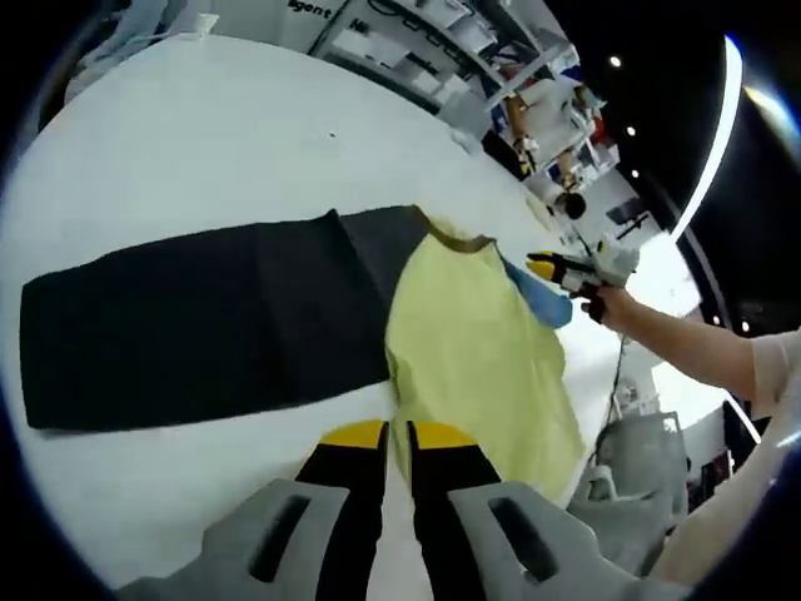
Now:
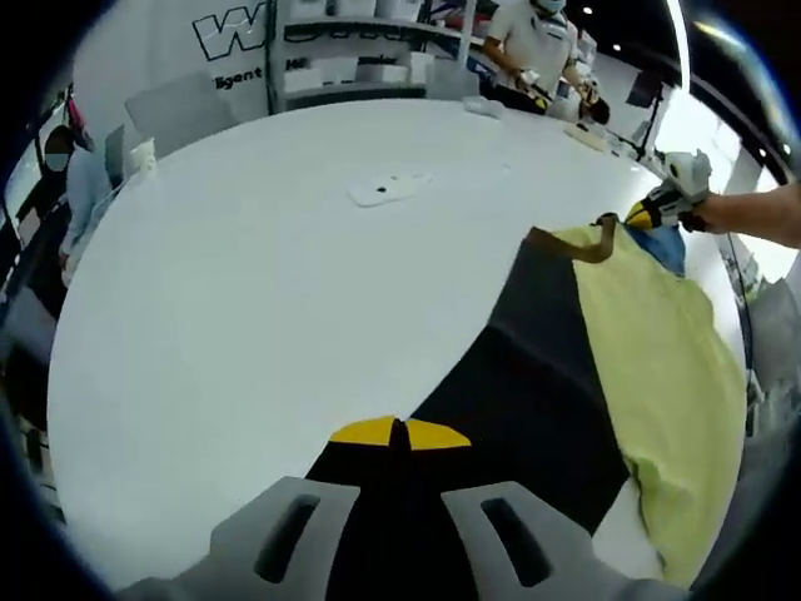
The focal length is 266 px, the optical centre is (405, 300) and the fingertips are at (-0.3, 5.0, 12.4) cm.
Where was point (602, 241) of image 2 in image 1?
[467, 242]
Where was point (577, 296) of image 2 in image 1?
[415, 249]
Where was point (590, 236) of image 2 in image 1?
[456, 232]
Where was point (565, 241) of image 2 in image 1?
[431, 222]
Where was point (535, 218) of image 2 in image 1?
[424, 205]
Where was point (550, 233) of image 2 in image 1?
[424, 214]
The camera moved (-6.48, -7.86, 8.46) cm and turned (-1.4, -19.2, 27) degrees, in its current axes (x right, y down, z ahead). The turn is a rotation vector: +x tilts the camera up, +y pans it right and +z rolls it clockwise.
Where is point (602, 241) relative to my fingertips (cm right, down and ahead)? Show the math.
Match in image 1: (467, 242)
Lens distortion: too large to triangulate
Depth by eye: about 21.8 cm
Right of the camera: about 20.7 cm
Down from the camera: about -6.2 cm
From the fingertips = (right, down, depth) - fingertips = (20.7, -6.2, 21.8) - (-0.3, 5.0, 12.4) = (21.0, -11.2, 9.4) cm
Would closing now pinch that exact spot? no
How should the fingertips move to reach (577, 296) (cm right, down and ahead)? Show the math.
Match in image 1: (415, 249)
Lens distortion: too large to triangulate
Depth by eye: about 18.2 cm
Right of the camera: about 13.8 cm
Down from the camera: about -0.3 cm
From the fingertips = (right, down, depth) - fingertips = (13.8, -0.3, 18.2) - (-0.3, 5.0, 12.4) = (14.1, -5.3, 5.8) cm
Would closing now pinch that exact spot? no
